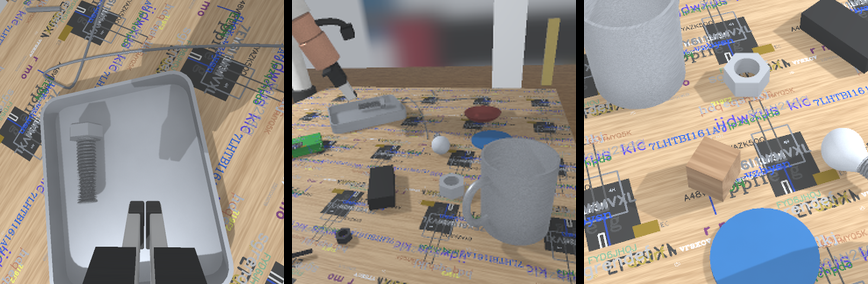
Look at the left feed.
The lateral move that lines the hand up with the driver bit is 133 millimetres left.
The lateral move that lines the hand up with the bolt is 57 millimetres left.
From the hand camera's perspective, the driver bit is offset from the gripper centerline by 201 millimetres up.
